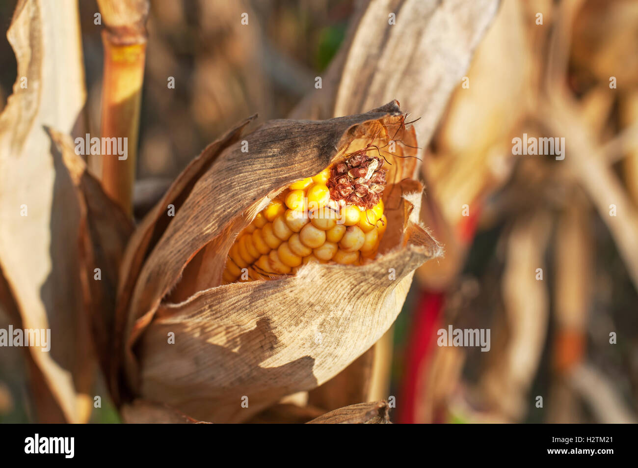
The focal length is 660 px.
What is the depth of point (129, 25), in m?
0.245
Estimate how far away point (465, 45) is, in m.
0.290
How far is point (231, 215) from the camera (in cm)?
21.8
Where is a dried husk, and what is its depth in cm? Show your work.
Pixel: (261, 311)
Edge pixels: (138, 395), (412, 129)
Size in the image = sqrt((412 - 138)^2 + (395 - 129)^2) = 382 px
True size: about 13.2 cm
Depth = focal length * true size / size in the image = 660 * 13.2 / 382 = 22.8 cm
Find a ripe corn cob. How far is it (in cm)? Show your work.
Pixel: (315, 223)
Edge pixels: (222, 277), (385, 184)
Size in the image = sqrt((385 - 222)^2 + (277 - 184)^2) = 188 px
True size: about 6.2 cm
Depth = focal length * true size / size in the image = 660 * 6.2 / 188 = 21.8 cm
